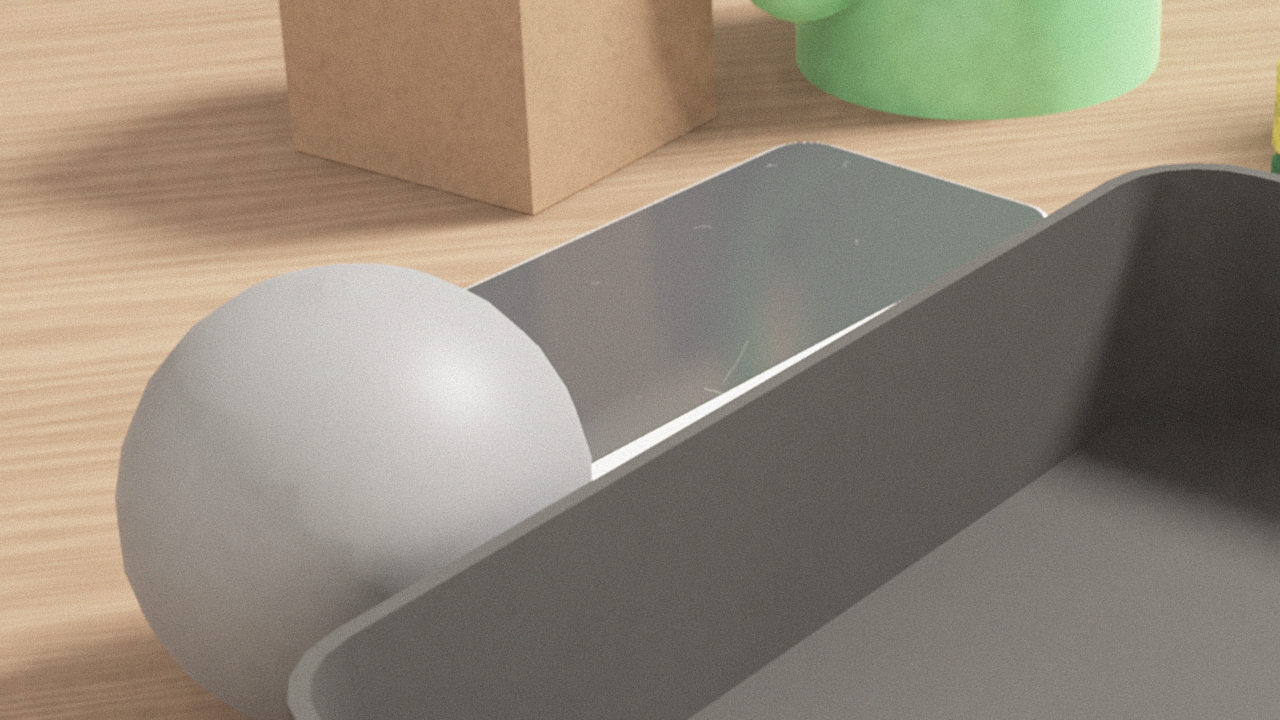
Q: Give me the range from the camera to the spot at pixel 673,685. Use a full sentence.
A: In this image, the depth of the spot at pixel 673,685 is roughly 39.7 cm.
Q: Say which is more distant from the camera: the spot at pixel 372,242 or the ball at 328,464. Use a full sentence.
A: In terms of distance to the camera, between the spot at pixel 372,242 and the ball at 328,464 the larger belongs to the spot at pixel 372,242.
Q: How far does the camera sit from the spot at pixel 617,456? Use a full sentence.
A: Along the camera's viewing axis, the spot at pixel 617,456 is 46.3 cm out.
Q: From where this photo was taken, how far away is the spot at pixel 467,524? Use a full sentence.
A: Relative to the camera, the spot at pixel 467,524 sits at a depth of 37.1 cm.
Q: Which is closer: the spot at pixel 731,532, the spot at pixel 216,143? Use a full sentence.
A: Of the spot at pixel 731,532 and the spot at pixel 216,143, the shallower in depth is the spot at pixel 731,532.
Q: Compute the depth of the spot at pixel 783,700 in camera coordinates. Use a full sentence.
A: Looking through the camera, the spot at pixel 783,700 is about 40.5 cm away.
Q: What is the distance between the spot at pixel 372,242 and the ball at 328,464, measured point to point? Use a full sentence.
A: Measured in 3D, the distance from the spot at pixel 372,242 to the ball at 328,464 is 20.0 cm.
